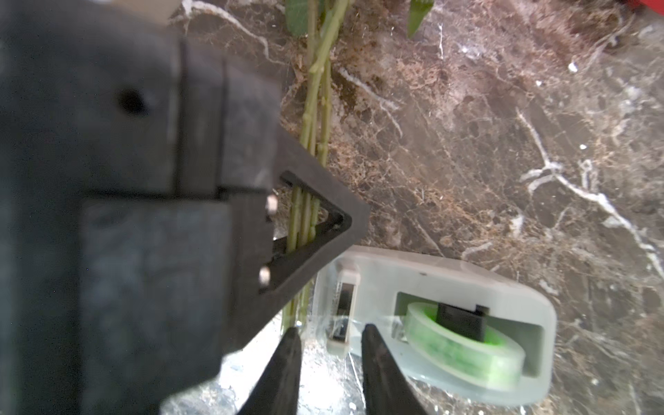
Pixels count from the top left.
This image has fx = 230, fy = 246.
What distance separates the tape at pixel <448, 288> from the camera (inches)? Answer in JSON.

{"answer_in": 4.5}

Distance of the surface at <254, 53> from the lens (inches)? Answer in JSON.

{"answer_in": 6.2}

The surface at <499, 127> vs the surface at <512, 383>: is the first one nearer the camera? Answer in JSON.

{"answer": false}

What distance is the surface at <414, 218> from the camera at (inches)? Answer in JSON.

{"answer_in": 6.3}

